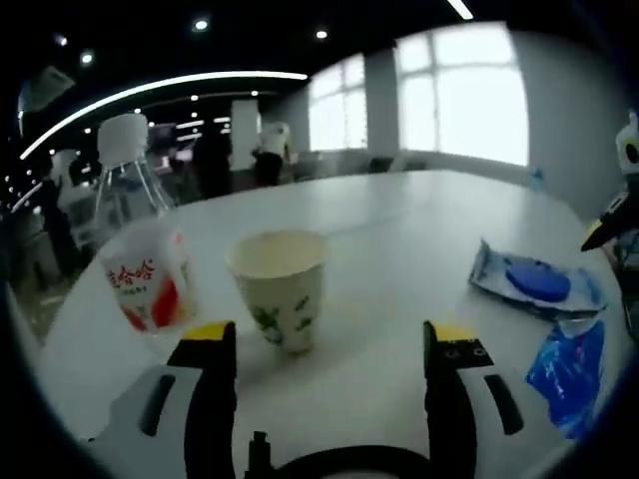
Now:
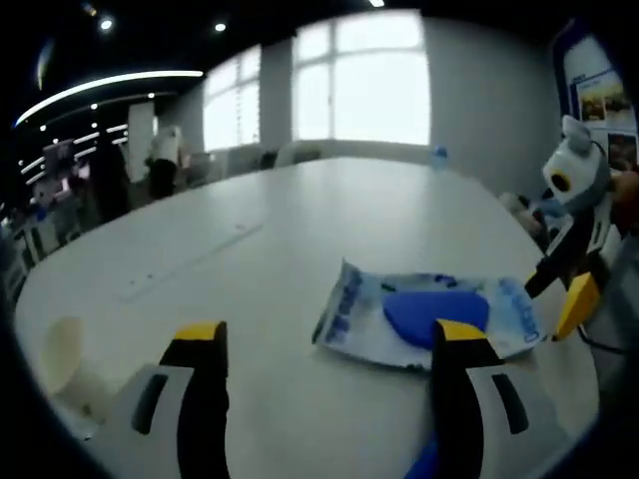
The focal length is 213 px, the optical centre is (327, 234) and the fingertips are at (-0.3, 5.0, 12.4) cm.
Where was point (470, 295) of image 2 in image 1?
[559, 276]
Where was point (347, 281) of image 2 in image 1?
[485, 251]
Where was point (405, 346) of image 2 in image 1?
[522, 293]
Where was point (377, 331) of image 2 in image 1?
[505, 283]
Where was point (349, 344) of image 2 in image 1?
[490, 286]
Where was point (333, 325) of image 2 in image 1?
[480, 273]
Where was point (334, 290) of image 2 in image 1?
[478, 254]
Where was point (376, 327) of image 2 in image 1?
[503, 281]
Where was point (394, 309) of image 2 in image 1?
[514, 273]
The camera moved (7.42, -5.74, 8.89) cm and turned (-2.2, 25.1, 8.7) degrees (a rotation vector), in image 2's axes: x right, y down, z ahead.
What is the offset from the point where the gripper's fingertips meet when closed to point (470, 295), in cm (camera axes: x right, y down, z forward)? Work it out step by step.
Match in image 1: (559, 276)
Lens distortion: too large to triangulate
Depth ≈ 17.7 cm
Right of the camera ≈ 14.8 cm
Down from the camera ≈ 6.4 cm
Offset = (right, down, depth) − fingertips = (14.8, 6.4, 17.7) − (-0.3, 5.0, 12.4) = (15.1, 1.4, 5.3) cm
If I closed now, would that point be between the fingertips? no
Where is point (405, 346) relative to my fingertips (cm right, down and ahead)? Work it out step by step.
Match in image 1: (522, 293)
Lens distortion: too large to triangulate
Depth ≈ 14.2 cm
Right of the camera ≈ 6.1 cm
Down from the camera ≈ 8.9 cm
Offset = (right, down, depth) − fingertips = (6.1, 8.9, 14.2) − (-0.3, 5.0, 12.4) = (6.4, 3.9, 1.8) cm
If I closed now, would that point be between the fingertips? no
